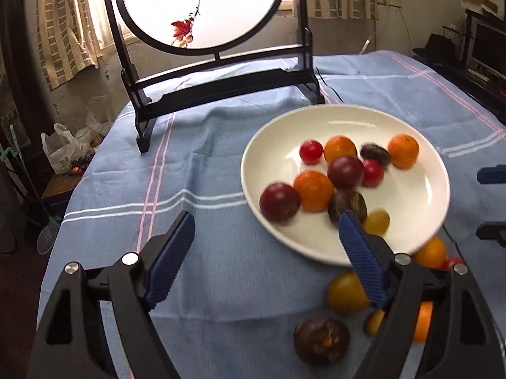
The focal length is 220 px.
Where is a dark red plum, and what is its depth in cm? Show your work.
Position in the image: (279, 202)
Edges: (264, 217), (294, 188)
Apparent size = √((294 − 264)² + (217 − 188)²) = 42 px
Physical size ≈ 3.9 cm
Distance from the camera = focal length × physical size ÷ apparent size = 220 × 3.9 ÷ 42 = 20.4 cm
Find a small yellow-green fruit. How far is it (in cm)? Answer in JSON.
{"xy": [376, 222], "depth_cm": 17.7}
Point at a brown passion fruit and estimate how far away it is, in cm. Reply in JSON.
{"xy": [321, 341], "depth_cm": 11.7}
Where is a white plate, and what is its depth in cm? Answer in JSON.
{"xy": [266, 143], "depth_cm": 29.7}
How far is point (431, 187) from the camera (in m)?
0.215
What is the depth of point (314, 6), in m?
0.790
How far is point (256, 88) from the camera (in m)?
0.417
